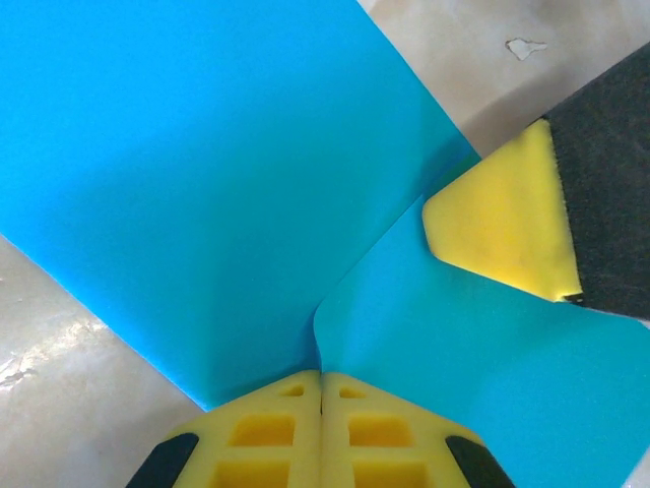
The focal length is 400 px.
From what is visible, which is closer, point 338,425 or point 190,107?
point 338,425

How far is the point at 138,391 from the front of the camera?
83 millimetres

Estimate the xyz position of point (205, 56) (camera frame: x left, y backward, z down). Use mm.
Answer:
(26, -92, -44)

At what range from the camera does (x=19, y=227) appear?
78 mm

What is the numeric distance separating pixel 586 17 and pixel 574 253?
0.110m

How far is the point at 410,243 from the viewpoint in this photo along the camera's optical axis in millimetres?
105

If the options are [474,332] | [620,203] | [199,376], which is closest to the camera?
[620,203]

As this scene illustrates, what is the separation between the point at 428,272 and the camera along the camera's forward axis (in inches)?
4.19

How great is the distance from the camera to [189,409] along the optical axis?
87mm

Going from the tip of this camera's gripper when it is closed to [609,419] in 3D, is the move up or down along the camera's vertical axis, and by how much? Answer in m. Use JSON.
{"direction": "down", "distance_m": 0.020}

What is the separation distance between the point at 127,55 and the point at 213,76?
1.8cm

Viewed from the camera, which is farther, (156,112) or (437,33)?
(437,33)

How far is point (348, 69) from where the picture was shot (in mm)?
104

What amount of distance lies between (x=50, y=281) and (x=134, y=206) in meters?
0.022

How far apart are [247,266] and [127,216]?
0.028 meters

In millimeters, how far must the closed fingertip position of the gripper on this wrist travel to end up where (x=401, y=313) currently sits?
28

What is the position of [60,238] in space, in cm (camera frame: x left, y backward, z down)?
(5.2, -8.0, -0.2)

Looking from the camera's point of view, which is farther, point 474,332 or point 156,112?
point 474,332

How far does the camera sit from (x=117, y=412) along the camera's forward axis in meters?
0.082

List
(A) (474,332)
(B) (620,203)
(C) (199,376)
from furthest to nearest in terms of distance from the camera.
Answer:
1. (A) (474,332)
2. (C) (199,376)
3. (B) (620,203)

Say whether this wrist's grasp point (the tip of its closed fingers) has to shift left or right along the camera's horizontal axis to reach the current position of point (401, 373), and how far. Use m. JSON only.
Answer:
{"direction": "right", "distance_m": 0.020}

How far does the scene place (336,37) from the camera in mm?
103

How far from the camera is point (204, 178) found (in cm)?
9.0

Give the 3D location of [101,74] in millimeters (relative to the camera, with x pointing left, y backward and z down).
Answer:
(46, -84, -37)

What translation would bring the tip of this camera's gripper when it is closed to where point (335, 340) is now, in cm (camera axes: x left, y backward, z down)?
(-0.3, -0.3, -1.2)

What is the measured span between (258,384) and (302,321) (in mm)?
17

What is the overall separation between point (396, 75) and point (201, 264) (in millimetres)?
72
